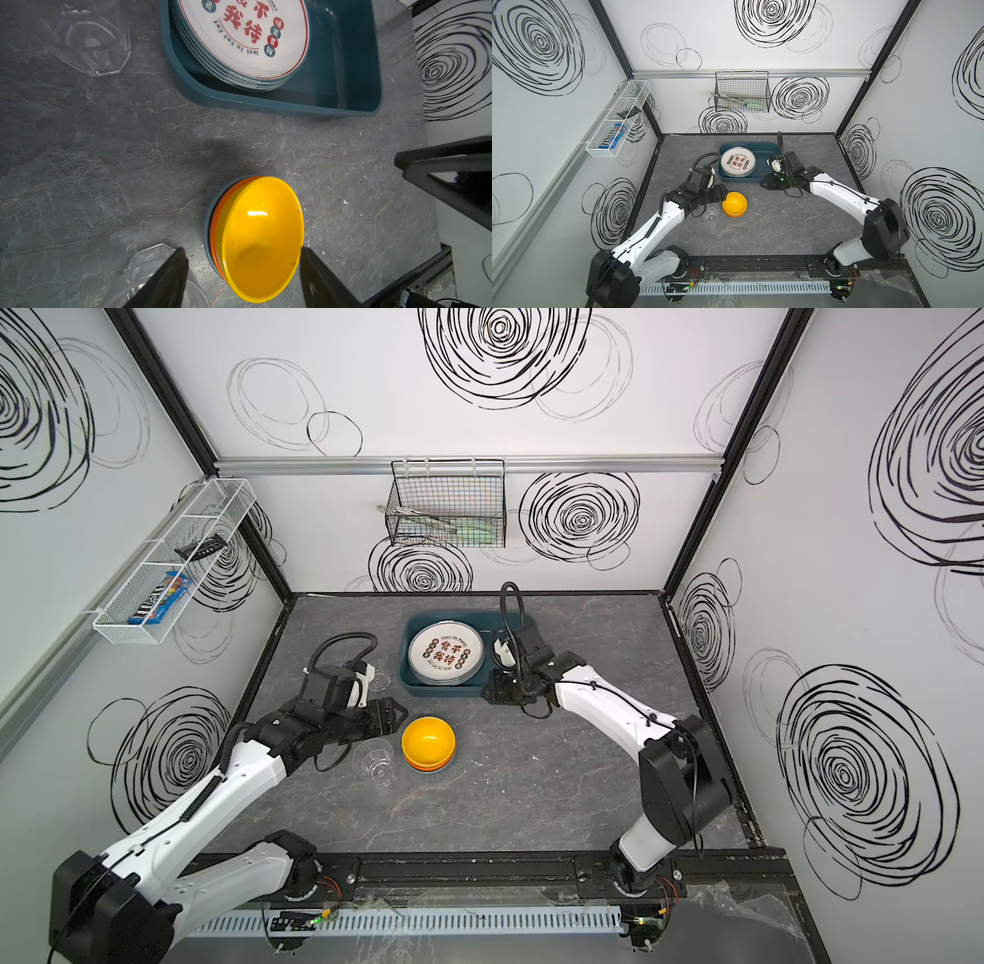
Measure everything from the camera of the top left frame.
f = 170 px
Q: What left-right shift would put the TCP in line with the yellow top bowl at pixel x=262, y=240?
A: With respect to the gripper tips, the lateral displacement of the yellow top bowl at pixel x=262, y=240 is 0.025 m right.
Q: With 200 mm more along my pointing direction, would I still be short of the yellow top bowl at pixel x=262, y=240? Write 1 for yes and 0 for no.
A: 0
